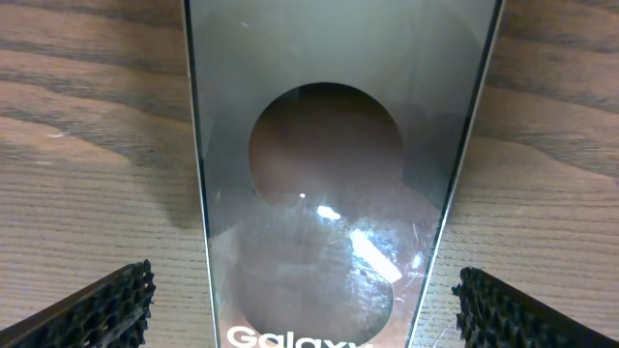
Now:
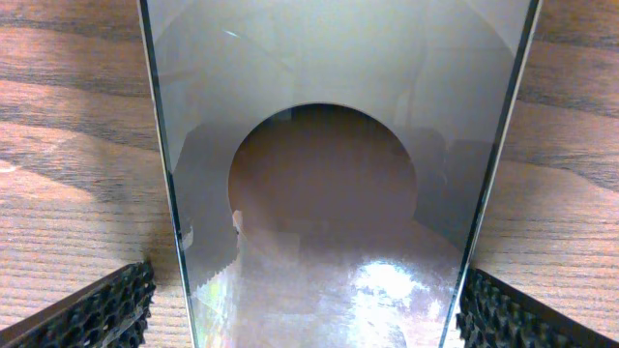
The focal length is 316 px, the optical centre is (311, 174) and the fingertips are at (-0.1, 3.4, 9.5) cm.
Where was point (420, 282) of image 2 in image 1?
[405, 236]
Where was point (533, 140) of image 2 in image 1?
[501, 119]
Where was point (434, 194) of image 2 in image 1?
[418, 160]
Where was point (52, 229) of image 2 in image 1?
[92, 189]
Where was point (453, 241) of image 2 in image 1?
[433, 202]
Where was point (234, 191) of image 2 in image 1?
[253, 158]
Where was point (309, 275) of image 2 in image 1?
[312, 229]
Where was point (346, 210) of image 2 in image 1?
[345, 174]
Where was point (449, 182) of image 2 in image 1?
[429, 150]
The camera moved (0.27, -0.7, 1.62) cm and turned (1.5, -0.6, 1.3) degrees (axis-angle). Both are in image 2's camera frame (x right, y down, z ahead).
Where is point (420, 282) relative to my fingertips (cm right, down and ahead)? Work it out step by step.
Same point in image 1: (405, 236)
Lens distortion: small
With the camera's turn undone = (405, 236) rotated by (-1.5, 0.6, -1.3) degrees = (411, 243)
Disparity in y = 243 − 282 = -39 px
Pixels from centre = 243 − 174 = 69 px
Depth = (focal length × move down − pixels from centre × move ahead) / disparity = (316 × (-0.7) − 69 × 1.62) / (-39) = (-221.2 − 111.78) / (-39) = -332.98 / (-39) = 8.5 cm
Right of the camera = (x − centre x) × depth / focal length = (420 − 311) × 8.5 / 316 = 2.9 cm
Down from the camera = (y − centre y) × depth / focal length = (282 − 174) × 8.5 / 316 = 2.9 cm
Offset = (right, down, depth) − fingertips = (2.9, 2.9, 8.5) − (-0.1, 3.4, 9.5) = (3.0, -0.5, -1.0) cm
Would the fingertips close on that exact spot? maybe
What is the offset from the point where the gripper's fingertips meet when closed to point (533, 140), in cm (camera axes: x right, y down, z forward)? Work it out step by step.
Same point in image 1: (501, 119)
Lens distortion: small
With the camera's turn undone = (501, 119) rotated by (-1.5, 0.6, -1.3) degrees = (503, 123)
Disparity in x = 503 − 533 = -30 px
Pixels from centre = 503 − 311 = 192 px
Depth = (focal length × move right − pixels from centre × move ahead) / disparity = (316 × 0.27 − 192 × 1.62) / (-30) = (85.32 − 311.04) / (-30) = -225.72 / (-30) = 7.5 cm
Right of the camera = (x − centre x) × depth / focal length = (533 − 311) × 7.5 / 316 = 5.3 cm
Down from the camera = (y − centre y) × depth / focal length = (140 − 174) × 7.5 / 316 = -0.8 cm
Offset = (right, down, depth) − fingertips = (5.3, -0.8, 7.5) − (-0.1, 3.4, 9.5) = (5.4, -4.2, -2.0) cm
Would the fingertips close on that exact spot? no
